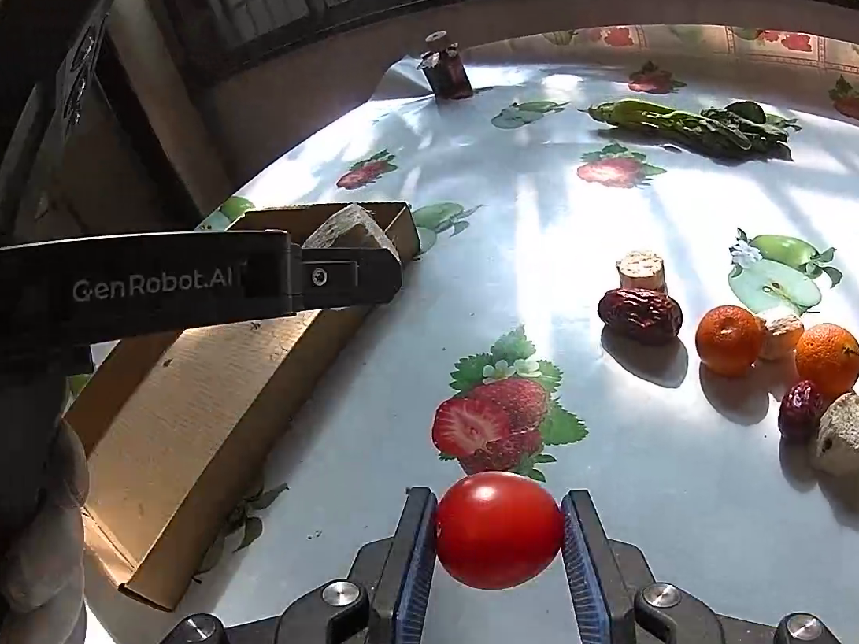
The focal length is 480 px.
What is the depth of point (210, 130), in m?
1.672
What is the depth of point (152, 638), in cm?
18.2
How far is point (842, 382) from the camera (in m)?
0.181
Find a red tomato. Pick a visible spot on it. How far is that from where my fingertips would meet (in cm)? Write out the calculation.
Where the fingertips would meet: at (498, 508), depth ≈ 12.9 cm
Red tomato: at (499, 529), depth ≈ 10.6 cm
Ahead = object depth - fingertip depth = 10.6 - 12.9 = -2.3 cm
Right of the fingertips ≈ 0.0 cm
Down from the fingertips ≈ -0.2 cm
Distance = √(ahead² + right² + down²) = √((-2.3)² + 0.0² + (-0.2)²) = 2.3 cm
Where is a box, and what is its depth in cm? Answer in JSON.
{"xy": [209, 400], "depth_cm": 28.7}
